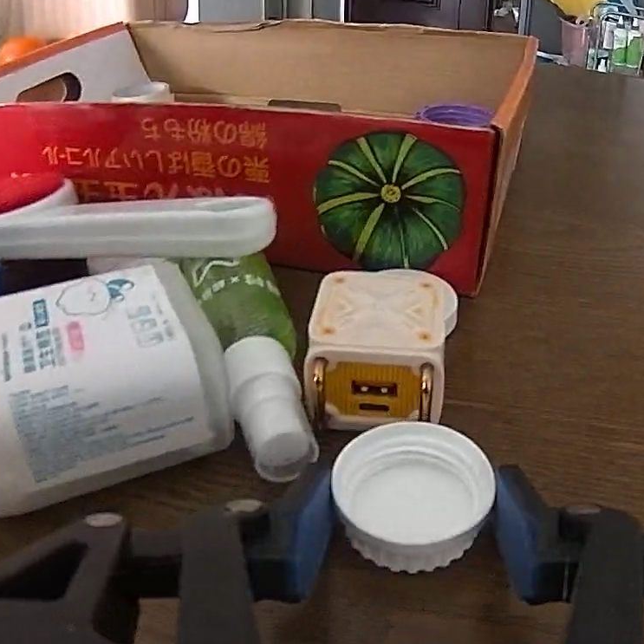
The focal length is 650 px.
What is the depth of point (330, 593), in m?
0.147
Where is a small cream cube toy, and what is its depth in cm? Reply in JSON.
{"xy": [378, 353], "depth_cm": 17.9}
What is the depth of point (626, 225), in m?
0.329
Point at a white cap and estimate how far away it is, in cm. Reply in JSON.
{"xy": [413, 496], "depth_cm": 14.3}
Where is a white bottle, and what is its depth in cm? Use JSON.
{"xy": [83, 387], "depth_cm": 14.6}
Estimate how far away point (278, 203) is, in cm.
25.3
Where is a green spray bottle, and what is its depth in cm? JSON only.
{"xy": [248, 344], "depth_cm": 18.4}
